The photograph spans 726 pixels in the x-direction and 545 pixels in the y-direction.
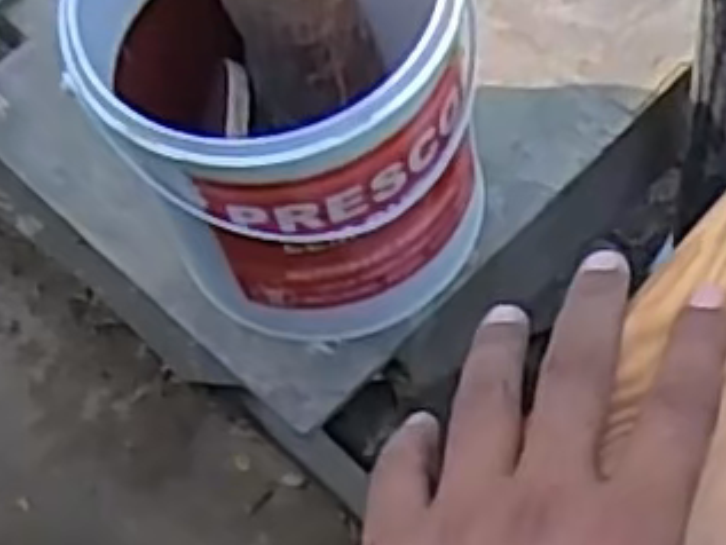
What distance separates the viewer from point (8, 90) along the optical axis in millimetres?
893

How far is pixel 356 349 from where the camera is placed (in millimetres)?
757

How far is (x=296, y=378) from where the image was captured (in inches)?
29.57

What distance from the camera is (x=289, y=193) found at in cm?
63.7

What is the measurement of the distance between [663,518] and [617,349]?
0.065 meters

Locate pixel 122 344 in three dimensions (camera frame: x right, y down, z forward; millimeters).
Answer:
(-275, 84, 1591)

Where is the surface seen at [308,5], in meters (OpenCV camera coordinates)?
(-0.026, -0.127, 0.669)

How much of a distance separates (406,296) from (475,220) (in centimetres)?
5.9

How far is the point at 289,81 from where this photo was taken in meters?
0.739

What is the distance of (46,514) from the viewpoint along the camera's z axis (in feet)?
4.883

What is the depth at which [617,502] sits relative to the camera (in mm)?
322

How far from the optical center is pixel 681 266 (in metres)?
0.388

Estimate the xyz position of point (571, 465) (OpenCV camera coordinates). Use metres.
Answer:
(0.052, 0.048, 0.338)

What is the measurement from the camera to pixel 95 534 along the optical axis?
1.485 m
